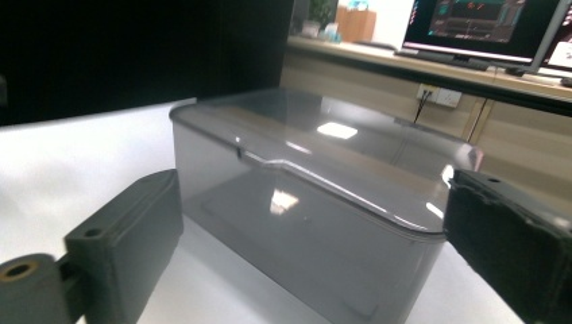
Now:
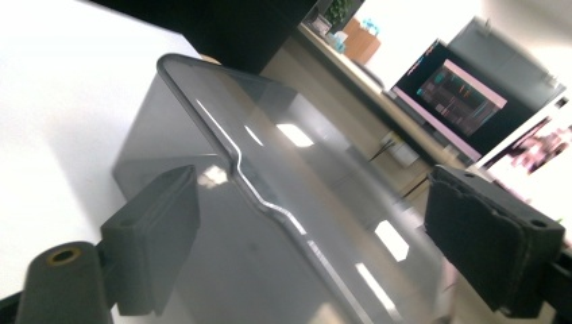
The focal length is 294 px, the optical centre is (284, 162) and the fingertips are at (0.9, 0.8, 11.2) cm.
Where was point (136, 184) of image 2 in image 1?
[200, 210]
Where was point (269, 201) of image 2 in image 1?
[271, 160]
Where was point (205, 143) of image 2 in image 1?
[225, 151]
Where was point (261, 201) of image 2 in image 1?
[265, 163]
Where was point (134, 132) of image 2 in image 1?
[182, 175]
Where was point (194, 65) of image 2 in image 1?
[198, 107]
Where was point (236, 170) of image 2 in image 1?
[243, 154]
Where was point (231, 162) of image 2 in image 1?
[237, 149]
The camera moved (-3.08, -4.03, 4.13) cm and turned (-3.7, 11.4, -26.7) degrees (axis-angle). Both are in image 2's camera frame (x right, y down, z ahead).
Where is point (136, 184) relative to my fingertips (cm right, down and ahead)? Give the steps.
Match in image 1: (200, 210)
Lens distortion: small
Corrected for the turn = (200, 210) rotated by (3.7, -11.4, 26.7) degrees = (125, 134)
Disparity in y = 134 − 184 = -50 px
Pixels from centre = 134 − 162 = -28 px
Depth = (focal length × move down − pixels from centre × move ahead) ÷ disparity = (294 × (-4.03) − (-28) × 4.13) ÷ (-50) = (-1184.82 − (-115.64)) ÷ (-50) = -1069.18 ÷ (-50) = 21.4 cm
Right of the camera = (x − centre x) × depth ÷ focal length = (136 − 284) × 21.4 ÷ 294 = -10.8 cm
Down from the camera = (y − centre y) × depth ÷ focal length = (184 − 162) × 21.4 ÷ 294 = 1.6 cm
Offset = (right, down, depth) − fingertips = (-10.8, 1.6, 21.4) − (0.9, 0.8, 11.2) = (-11.7, 0.8, 10.2) cm
Between the fingers? no
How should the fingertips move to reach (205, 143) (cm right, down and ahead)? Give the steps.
Match in image 1: (225, 151)
Lens distortion: small
Corrected for the turn = (225, 151) rotated by (3.7, -11.4, 26.7) degrees = (179, 90)
Disparity in y = 90 − 143 = -53 px
Pixels from centre = 90 − 162 = -72 px
Depth = (focal length × move down − pixels from centre × move ahead) ÷ disparity = (294 × (-4.03) − (-72) × 4.13) ÷ (-53) = (-1184.82 − (-297.36)) ÷ (-53) = -887.46 ÷ (-53) = 16.7 cm
Right of the camera = (x − centre x) × depth ÷ focal length = (205 − 284) × 16.7 ÷ 294 = -4.5 cm
Down from the camera = (y − centre y) × depth ÷ focal length = (143 − 162) × 16.7 ÷ 294 = -1.1 cm
Offset = (right, down, depth) − fingertips = (-4.5, -1.1, 16.7) − (0.9, 0.8, 11.2) = (-5.4, -1.9, 5.5) cm
Between the fingers? no
